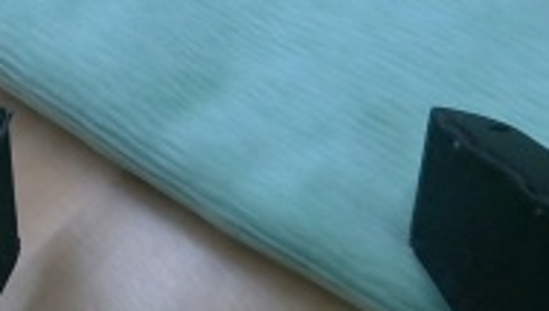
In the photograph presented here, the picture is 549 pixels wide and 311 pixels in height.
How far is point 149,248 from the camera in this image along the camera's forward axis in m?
0.118

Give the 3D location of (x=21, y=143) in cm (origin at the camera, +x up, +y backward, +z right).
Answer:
(0.2, -12.5, -5.3)

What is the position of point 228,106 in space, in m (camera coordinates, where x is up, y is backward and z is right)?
(0.010, -0.128, -0.010)

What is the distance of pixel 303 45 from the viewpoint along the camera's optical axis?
138 mm

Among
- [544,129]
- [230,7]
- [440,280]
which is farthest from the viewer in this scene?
[230,7]

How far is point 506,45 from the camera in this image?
14.3 cm

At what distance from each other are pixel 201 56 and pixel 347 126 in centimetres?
3.6

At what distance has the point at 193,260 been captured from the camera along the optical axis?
0.118 meters

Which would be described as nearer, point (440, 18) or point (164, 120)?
point (164, 120)

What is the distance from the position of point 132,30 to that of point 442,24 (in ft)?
0.222

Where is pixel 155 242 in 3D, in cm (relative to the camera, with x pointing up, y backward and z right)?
(-1.7, -11.9, -2.3)

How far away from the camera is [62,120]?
0.412ft

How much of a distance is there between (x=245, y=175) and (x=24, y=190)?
0.044 meters

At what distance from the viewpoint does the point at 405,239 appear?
10.7 centimetres

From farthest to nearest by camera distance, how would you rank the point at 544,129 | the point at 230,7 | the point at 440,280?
the point at 230,7 > the point at 544,129 > the point at 440,280

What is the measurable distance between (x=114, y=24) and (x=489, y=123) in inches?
3.09

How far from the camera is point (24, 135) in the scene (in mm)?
126

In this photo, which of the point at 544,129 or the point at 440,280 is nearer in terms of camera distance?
the point at 440,280

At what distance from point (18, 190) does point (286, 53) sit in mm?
63

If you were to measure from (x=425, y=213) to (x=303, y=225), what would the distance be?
0.025 m

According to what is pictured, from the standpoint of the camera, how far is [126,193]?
12.3cm

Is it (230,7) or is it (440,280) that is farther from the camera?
(230,7)

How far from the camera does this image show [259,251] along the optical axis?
0.394 feet
